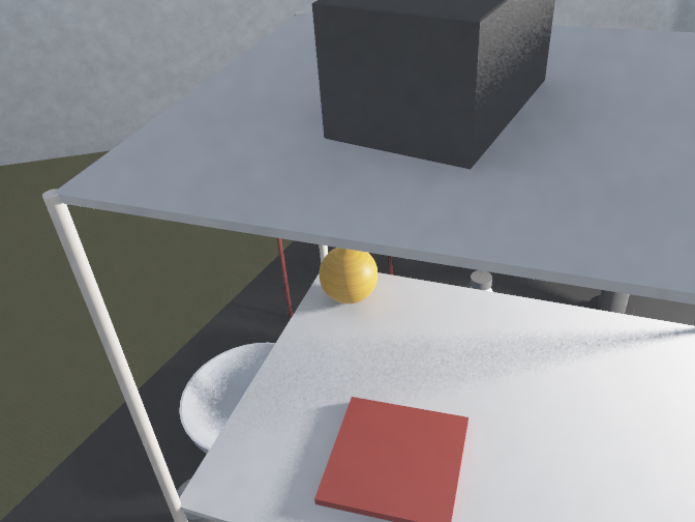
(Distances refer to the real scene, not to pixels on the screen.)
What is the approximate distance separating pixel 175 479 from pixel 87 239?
6.508 ft

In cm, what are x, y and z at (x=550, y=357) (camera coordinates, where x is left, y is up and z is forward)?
(-19.1, -9.1, 59.1)

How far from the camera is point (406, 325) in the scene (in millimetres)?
639

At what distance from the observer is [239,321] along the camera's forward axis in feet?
3.573

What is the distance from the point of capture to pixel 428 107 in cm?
31.3

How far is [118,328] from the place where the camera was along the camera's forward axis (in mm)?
2157

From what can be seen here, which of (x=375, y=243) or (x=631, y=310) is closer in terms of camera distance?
(x=375, y=243)

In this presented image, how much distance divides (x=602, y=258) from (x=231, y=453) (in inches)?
14.77

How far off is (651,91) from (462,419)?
0.293 meters

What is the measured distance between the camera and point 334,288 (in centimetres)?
63.8

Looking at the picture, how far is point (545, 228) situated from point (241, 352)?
0.716 metres

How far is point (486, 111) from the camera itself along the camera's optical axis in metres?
0.318

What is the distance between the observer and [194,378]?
0.890 meters

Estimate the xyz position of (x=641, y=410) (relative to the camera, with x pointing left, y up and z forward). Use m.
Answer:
(-0.252, -0.128, 0.536)

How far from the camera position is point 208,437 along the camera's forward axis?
34.13 inches

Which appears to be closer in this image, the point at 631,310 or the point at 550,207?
the point at 550,207
